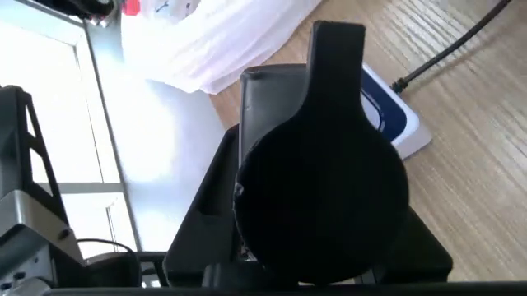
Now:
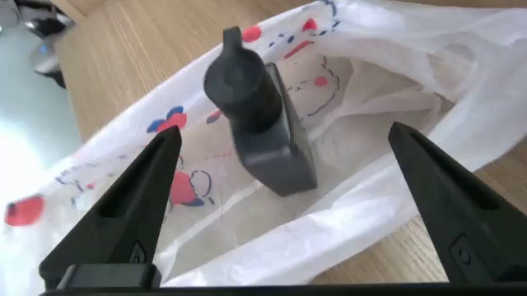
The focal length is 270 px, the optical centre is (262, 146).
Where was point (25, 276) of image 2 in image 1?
[145, 38]
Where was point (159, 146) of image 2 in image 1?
on the gripper
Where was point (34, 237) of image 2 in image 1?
[145, 21]
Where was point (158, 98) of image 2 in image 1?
out of view
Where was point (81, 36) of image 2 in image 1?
out of view
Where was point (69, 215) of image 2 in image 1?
[161, 14]
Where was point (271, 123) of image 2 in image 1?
out of view
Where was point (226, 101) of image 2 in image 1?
out of view
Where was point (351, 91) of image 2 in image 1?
out of view
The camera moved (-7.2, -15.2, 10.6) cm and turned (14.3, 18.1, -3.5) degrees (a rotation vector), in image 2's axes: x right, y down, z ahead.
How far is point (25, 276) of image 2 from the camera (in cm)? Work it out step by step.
In image 1: (145, 38)
Lens distortion: small
Without the rotation = (145, 38) rotated by (-14.3, -18.1, 3.5) degrees = (45, 87)
Shift in y = 87 - 276 = -189 px
Pixels from centre = 87 - 146 = -59 px
Depth = (focal length × move down - pixels from centre × move ahead) / shift = (270 × (-15.2) - (-59) × 10.6) / (-189) = (-4104 - (-625.4)) / (-189) = -3478.6 / (-189) = 18.4 cm
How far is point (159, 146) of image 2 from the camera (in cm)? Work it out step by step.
In image 1: it moves with the camera, so can't triangulate
Estimated depth ≈ 10.6 cm
